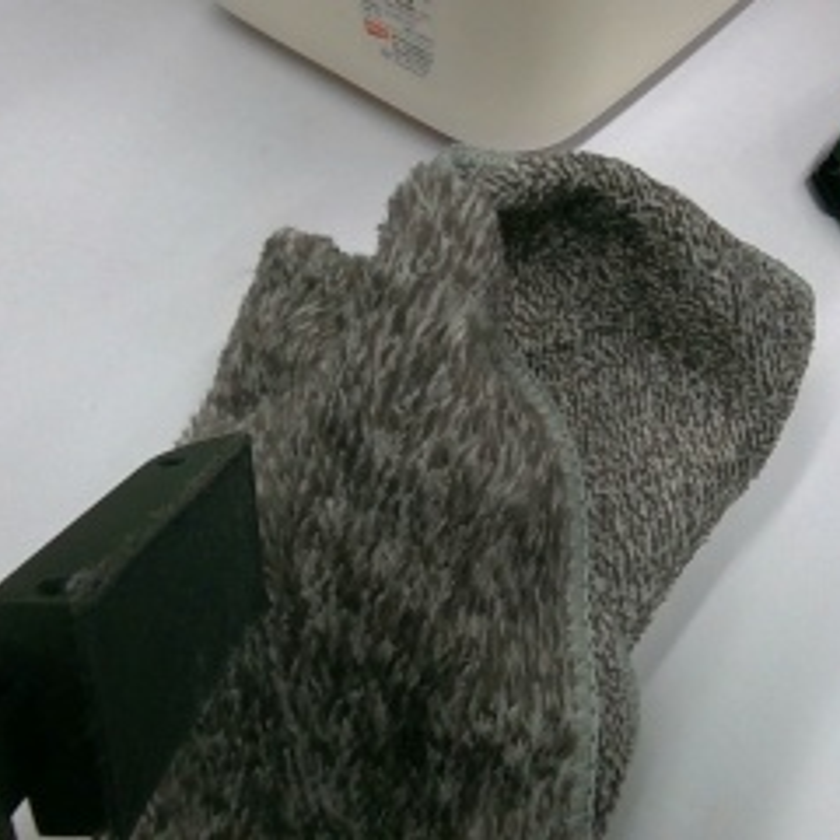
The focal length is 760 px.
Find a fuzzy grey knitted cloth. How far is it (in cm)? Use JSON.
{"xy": [505, 390], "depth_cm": 14.0}
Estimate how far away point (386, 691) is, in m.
0.111
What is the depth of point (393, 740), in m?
0.111
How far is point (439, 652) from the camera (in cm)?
11.4
